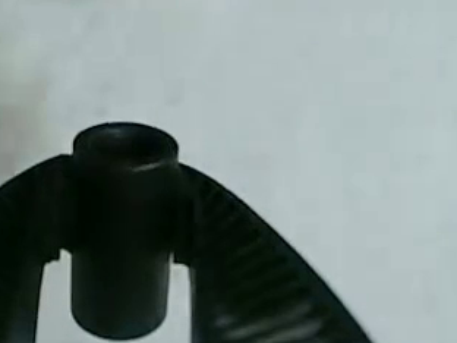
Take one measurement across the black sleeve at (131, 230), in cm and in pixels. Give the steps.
True size ≈ 4.4 cm
Edges: (129, 339), (134, 125)
Size in pixels = √((134 - 129)² + (339 - 125)²) = 214 px
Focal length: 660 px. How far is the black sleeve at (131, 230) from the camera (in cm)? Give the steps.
Depth = focal length · true size / size in pixels = 660 · 4.4 / 214 = 13.6 cm
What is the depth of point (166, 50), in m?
0.24
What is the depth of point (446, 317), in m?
0.21
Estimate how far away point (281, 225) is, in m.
0.22
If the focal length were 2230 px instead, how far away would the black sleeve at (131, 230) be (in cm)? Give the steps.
Depth = focal length · true size / size in pixels = 2230 · 4.4 / 214 = 45.9 cm
